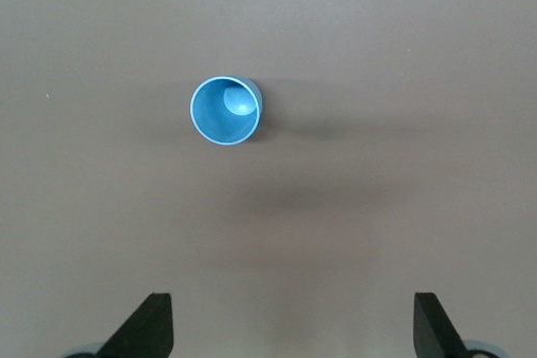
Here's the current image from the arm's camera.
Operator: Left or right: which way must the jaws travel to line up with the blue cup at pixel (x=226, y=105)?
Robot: Left.
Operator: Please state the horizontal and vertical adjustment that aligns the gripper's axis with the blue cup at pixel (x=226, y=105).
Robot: Left: 12 centimeters, up: 8 centimeters.
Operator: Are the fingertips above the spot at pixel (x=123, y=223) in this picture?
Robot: No.
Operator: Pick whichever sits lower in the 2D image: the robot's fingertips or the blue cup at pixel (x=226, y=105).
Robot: The robot's fingertips.
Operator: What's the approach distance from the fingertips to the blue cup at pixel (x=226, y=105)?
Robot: 40 centimeters.
